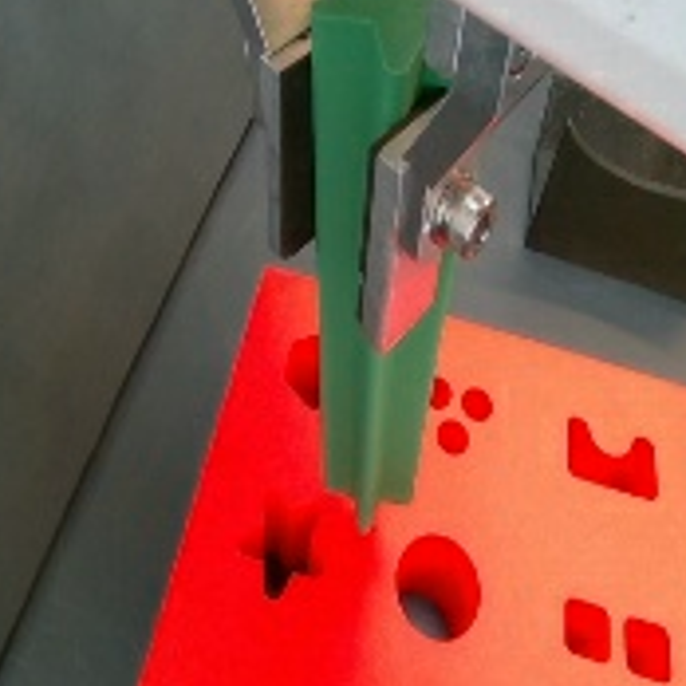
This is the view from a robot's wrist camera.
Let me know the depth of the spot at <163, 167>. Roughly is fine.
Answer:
Somewhere near 38cm.
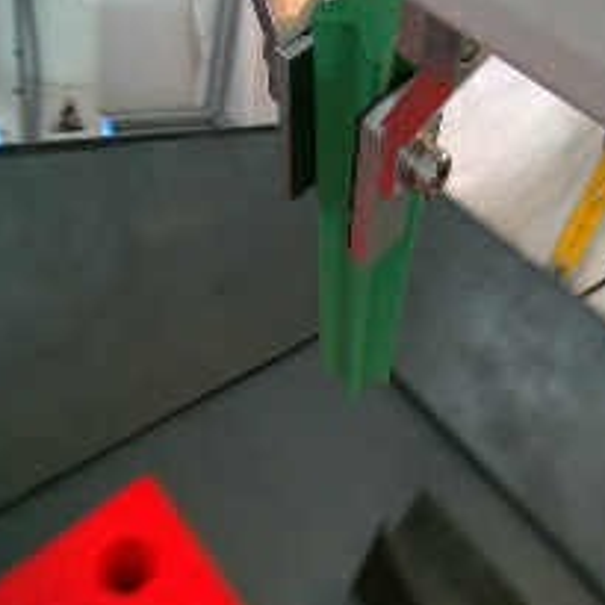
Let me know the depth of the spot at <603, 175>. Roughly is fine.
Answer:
Somewhere near 58cm.
